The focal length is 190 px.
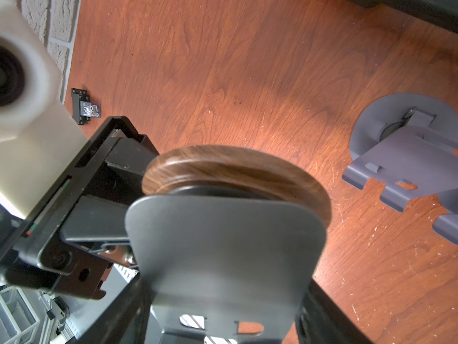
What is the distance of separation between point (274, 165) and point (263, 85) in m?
0.218

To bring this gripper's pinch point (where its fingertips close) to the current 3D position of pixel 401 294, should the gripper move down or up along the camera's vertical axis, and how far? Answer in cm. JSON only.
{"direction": "down", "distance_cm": 8.0}

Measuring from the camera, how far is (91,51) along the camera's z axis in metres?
0.371

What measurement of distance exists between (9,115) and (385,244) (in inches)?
12.30

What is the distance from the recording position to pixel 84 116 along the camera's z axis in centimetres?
38.8

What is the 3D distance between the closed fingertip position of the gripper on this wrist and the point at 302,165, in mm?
188

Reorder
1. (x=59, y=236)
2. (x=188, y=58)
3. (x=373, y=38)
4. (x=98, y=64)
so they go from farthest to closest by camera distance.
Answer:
1. (x=98, y=64)
2. (x=188, y=58)
3. (x=373, y=38)
4. (x=59, y=236)

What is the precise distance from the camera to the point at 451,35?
17.7cm

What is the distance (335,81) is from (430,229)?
0.174 meters

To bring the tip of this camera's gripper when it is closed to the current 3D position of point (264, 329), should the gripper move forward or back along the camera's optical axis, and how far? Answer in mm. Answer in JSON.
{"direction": "back", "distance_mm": 31}

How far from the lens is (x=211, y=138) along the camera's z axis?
29.4 centimetres

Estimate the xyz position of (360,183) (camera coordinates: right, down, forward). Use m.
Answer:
(0.130, 0.010, 0.196)

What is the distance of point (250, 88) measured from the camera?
0.843 ft

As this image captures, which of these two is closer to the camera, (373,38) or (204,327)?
(204,327)

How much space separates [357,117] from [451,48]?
8.5 cm

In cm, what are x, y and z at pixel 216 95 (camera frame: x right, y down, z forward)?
(-2.0, -10.4, 27.9)

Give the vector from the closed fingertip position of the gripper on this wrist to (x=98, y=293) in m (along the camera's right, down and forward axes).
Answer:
(-0.080, 0.023, 0.025)

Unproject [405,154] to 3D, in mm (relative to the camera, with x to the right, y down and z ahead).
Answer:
(132, -12, 149)

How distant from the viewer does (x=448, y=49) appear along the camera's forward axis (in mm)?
179

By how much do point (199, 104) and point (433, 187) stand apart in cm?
27.0

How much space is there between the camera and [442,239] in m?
0.204

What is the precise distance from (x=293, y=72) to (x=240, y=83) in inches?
2.71

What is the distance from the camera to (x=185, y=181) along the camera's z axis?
0.203ft

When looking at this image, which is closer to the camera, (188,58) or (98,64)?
(188,58)

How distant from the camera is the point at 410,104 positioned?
19.6cm

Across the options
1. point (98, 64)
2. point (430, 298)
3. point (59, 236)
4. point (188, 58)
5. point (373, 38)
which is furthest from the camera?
point (98, 64)

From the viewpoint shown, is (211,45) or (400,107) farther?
(211,45)
